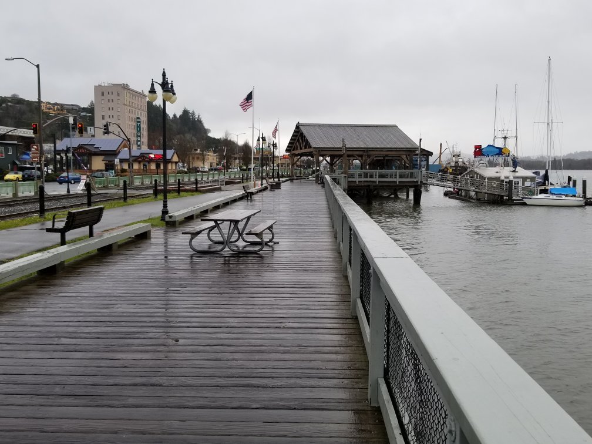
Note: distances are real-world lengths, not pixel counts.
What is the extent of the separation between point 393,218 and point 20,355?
34.2 meters

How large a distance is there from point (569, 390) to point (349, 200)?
4.95m

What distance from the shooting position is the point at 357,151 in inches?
1928

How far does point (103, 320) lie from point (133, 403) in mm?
2094

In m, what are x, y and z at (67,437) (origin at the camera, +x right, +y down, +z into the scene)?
(-1.34, 1.27, 3.00)

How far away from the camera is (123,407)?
338 cm

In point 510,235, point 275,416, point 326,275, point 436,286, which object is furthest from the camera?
point 510,235

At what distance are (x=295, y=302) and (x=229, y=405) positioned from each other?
2708 millimetres

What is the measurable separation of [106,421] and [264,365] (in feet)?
4.36

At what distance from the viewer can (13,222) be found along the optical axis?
15891 millimetres

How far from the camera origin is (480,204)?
53000 millimetres

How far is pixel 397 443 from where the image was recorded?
2660 millimetres

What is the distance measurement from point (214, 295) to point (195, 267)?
1886 mm

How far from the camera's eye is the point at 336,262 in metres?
8.72

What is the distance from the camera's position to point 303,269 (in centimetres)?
806

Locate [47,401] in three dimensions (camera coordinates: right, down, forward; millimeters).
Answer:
(-1689, 1219, 3471)

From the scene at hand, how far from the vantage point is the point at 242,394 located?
359cm

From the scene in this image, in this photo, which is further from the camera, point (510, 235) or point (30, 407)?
point (510, 235)

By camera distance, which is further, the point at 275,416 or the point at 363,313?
the point at 363,313

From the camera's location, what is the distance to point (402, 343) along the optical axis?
302 centimetres

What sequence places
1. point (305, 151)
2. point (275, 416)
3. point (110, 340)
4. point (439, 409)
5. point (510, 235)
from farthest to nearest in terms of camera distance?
1. point (305, 151)
2. point (510, 235)
3. point (110, 340)
4. point (275, 416)
5. point (439, 409)

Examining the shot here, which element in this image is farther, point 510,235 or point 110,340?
point 510,235

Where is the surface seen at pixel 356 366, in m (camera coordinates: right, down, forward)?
(0.49, 1.17, 4.14)
